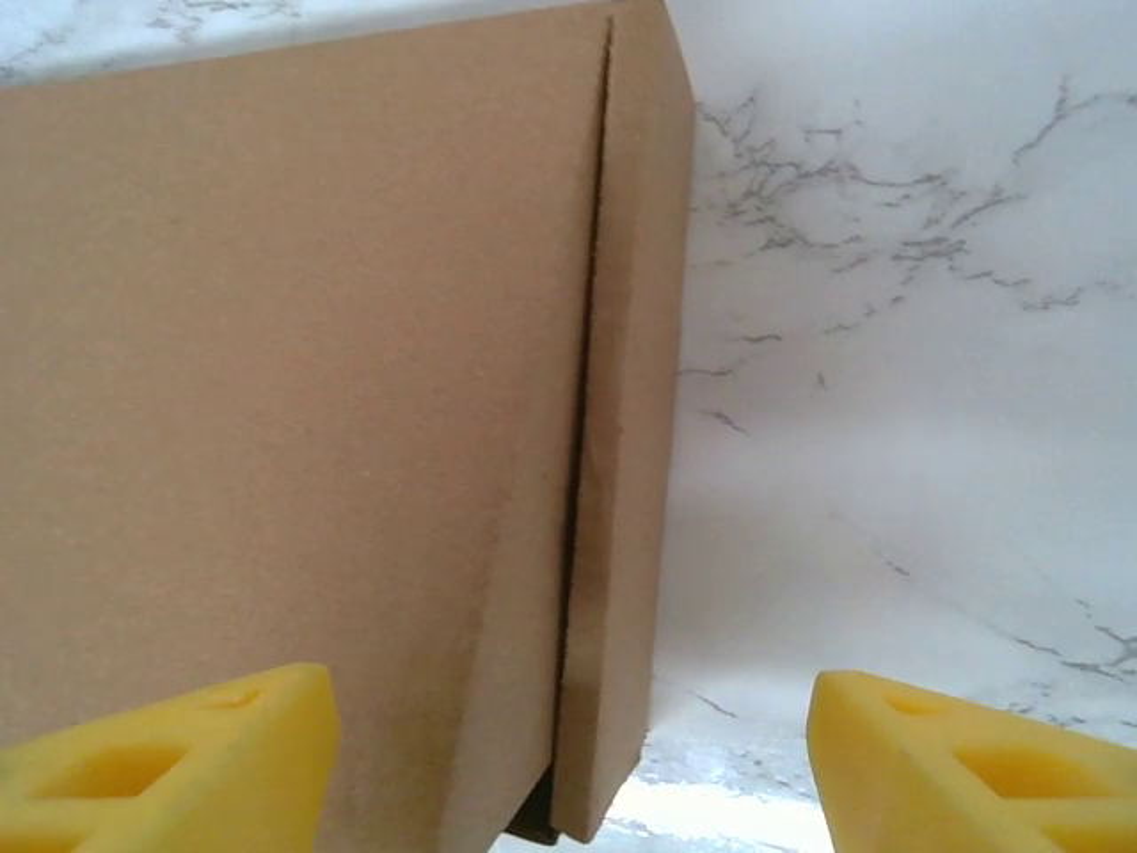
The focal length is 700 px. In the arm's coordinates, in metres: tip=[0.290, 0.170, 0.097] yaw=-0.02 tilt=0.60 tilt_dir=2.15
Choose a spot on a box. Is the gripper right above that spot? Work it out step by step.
Box: pixel (341, 294)
Spot straight below the gripper: (698, 595)
Gap right in the picture ≈ -0.058 m
Gap up in the picture ≈ 0.067 m
Picture right, in the arm's axes = (cos(yaw), sin(yaw)) = (cos(-0.02), sin(-0.02)) = (1.000, -0.020)
Picture up, in the arm's axes = (-sin(yaw), cos(yaw)) = (0.020, 1.000)
Move = gap right * picture right + gap up * picture up = -0.058 * (1.000, -0.020) + 0.067 * (0.020, 1.000) = (-0.057, 0.068) m
Target = tip + move = (0.290, 0.170) + (-0.057, 0.068) = (0.233, 0.238) m
Length of the move = sqrt((-0.057)^2 + 0.068^2) = 0.089 m
Lined up (within 0.02 m)? 0.089 >= 0.02, so no
